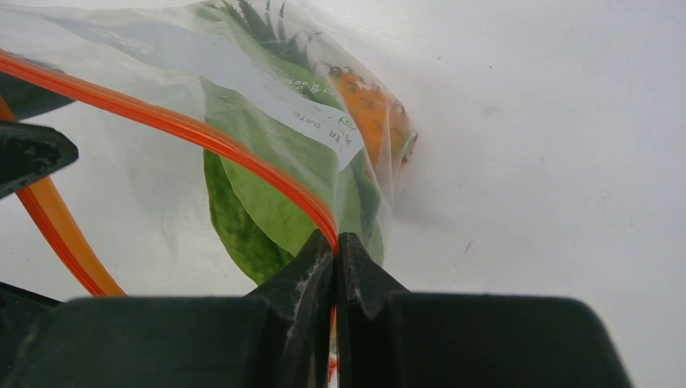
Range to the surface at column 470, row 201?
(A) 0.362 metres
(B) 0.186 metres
A
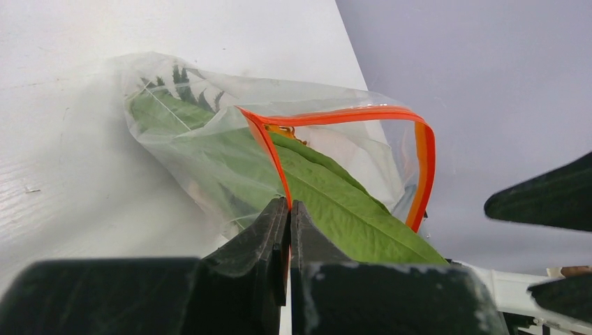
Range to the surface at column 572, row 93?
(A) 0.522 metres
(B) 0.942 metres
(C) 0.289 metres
A
